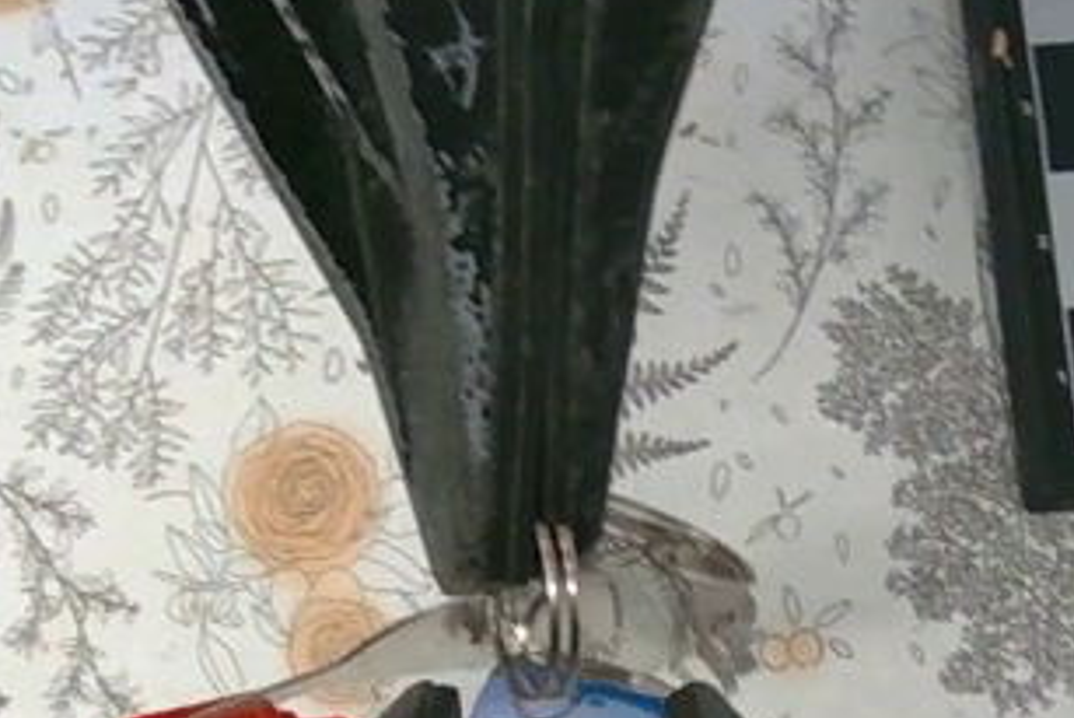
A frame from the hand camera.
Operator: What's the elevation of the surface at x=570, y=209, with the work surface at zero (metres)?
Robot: 0.262
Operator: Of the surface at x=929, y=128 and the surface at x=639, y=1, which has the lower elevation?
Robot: surface at x=929, y=128
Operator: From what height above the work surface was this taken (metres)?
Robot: 0.386
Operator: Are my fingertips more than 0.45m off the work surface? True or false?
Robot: false
